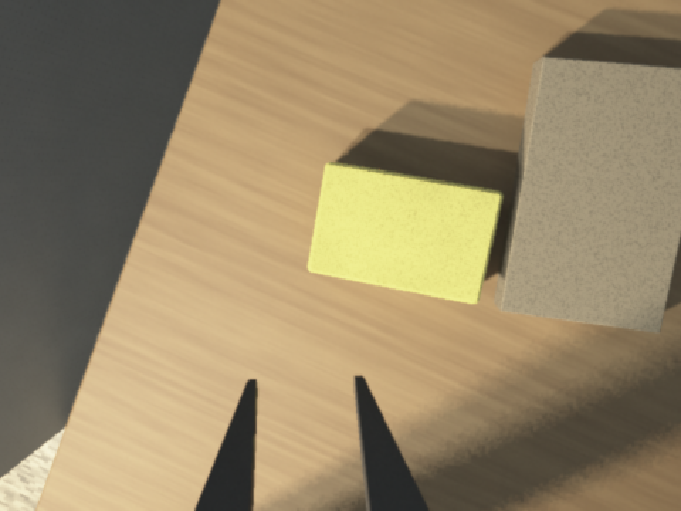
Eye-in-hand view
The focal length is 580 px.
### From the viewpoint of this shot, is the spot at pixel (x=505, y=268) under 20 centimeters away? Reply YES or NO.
NO

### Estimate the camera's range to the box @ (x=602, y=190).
35.8 centimeters

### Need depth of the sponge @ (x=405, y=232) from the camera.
36.4 centimeters

